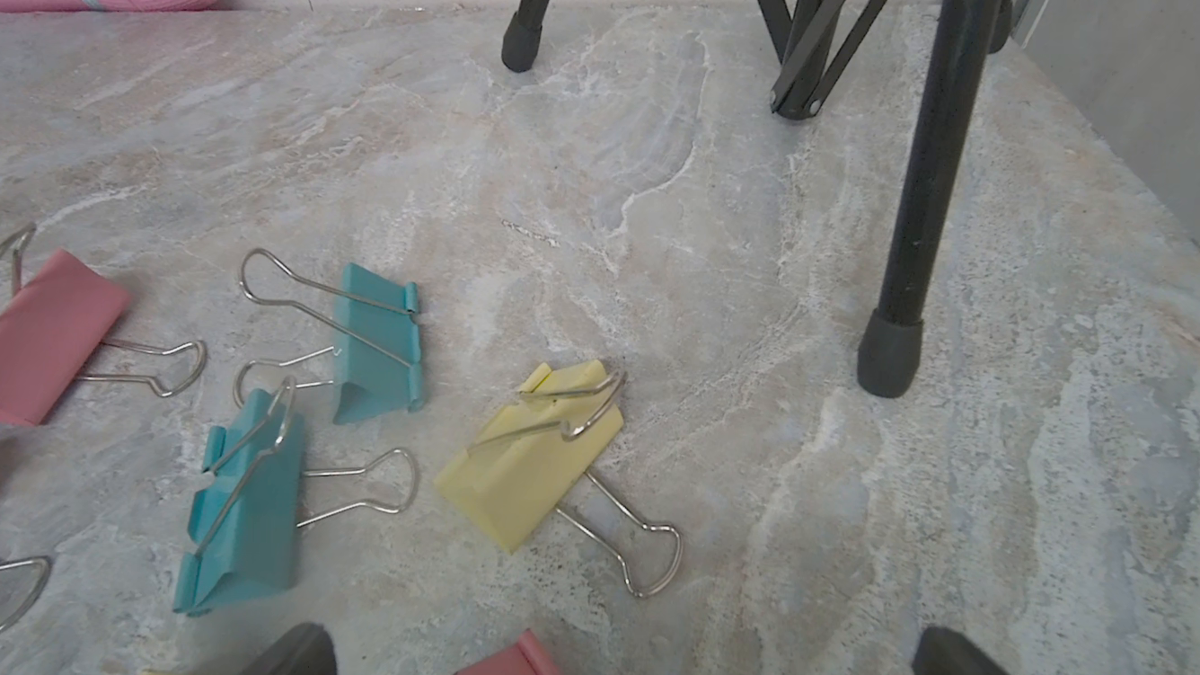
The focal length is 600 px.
- To narrow the gap between the pink binder clip at column 29, row 353 and the teal clip at column 238, row 563 by nudging only the teal clip at column 238, row 563, which side of the teal clip at column 238, row 563 do you touch, left or right, in the camera's view?
- right
- If the photo were cut vertically halfway between the yellow binder clip at column 537, row 447 and the teal clip at column 238, row 563, would the yellow binder clip at column 537, row 447 be on the left or right piece?
- right
- Tracing a straight line with your finger from the pink binder clip at column 29, row 353 toward the yellow binder clip at column 537, row 447, do you move right or left?
- right
